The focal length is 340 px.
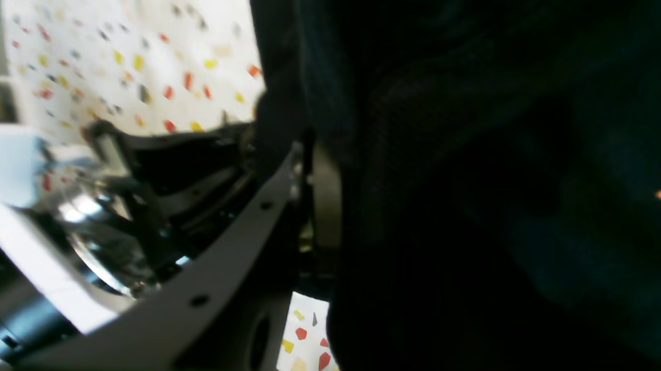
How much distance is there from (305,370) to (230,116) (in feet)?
0.594

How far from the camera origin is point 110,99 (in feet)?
0.908

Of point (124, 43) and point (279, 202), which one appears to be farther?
point (124, 43)

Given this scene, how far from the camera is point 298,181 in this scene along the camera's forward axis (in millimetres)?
92

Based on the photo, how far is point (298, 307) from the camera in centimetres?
22.8

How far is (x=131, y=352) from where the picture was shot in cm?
4.7

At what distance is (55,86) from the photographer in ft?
1.045

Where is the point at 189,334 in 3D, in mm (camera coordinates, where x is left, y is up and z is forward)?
(20, -21, 49)

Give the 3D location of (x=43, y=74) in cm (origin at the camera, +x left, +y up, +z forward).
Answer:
(27.1, 10.6, 32.8)

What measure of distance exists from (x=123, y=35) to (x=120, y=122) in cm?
6.7

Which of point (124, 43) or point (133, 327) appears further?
point (124, 43)

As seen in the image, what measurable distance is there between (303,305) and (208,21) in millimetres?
187

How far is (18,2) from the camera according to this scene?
32.7 centimetres

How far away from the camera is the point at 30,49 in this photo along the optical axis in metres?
0.333

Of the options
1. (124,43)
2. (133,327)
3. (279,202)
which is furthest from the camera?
(124,43)

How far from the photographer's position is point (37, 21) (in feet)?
1.024

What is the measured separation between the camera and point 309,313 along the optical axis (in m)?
0.224

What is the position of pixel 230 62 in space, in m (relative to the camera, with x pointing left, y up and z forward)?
(0.059, 0.073, 0.202)

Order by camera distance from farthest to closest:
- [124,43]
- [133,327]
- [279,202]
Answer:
[124,43], [279,202], [133,327]

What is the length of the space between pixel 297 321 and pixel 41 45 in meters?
0.342

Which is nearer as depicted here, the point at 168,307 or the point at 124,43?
the point at 168,307

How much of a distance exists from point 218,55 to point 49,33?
0.704 ft
